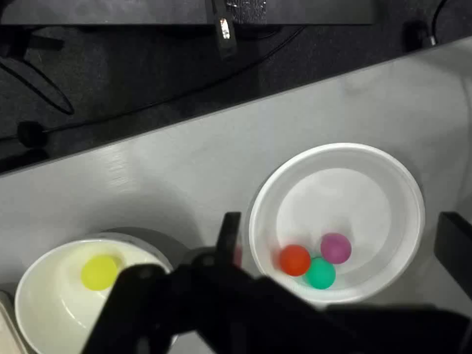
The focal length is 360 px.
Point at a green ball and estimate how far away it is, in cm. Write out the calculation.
Pixel: (321, 272)
Endpoints: (314, 287), (327, 262)
Size in pixels = √((327 − 314)² + (287 − 262)²) = 28 px
True size ≈ 3.5 cm
Depth = focal length × true size ÷ size in pixels = 360 × 3.5 ÷ 28 = 45.0 cm
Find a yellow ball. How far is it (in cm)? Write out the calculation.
Pixel: (101, 268)
Endpoints: (100, 255), (100, 290)
Size in pixels = 290 − 255 = 35 px
True size ≈ 4.1 cm
Depth = focal length × true size ÷ size in pixels = 360 × 4.1 ÷ 35 = 42.2 cm
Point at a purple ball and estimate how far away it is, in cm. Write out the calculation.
Pixel: (335, 244)
Endpoints: (320, 248), (351, 248)
Size in pixels = 351 − 320 = 31 px
True size ≈ 3.8 cm
Depth = focal length × true size ÷ size in pixels = 360 × 3.8 ÷ 31 = 44.1 cm
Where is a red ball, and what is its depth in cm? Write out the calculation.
Pixel: (295, 259)
Endpoints: (279, 260), (310, 260)
Size in pixels = 310 − 279 = 31 px
True size ≈ 3.9 cm
Depth = focal length × true size ÷ size in pixels = 360 × 3.9 ÷ 31 = 45.3 cm
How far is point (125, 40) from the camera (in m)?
1.157
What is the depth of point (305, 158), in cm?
42.3
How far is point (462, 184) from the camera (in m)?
0.485
